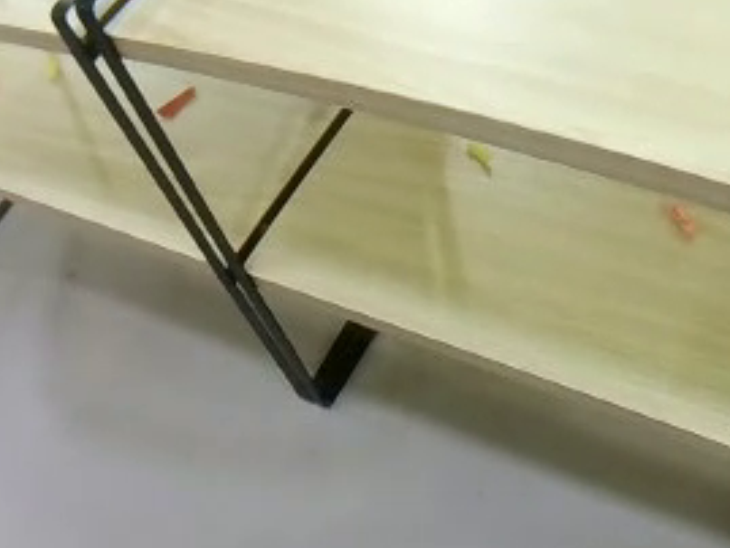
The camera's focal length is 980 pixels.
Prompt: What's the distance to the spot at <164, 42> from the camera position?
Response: 40.5 centimetres

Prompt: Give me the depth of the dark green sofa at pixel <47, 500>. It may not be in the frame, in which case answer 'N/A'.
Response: N/A

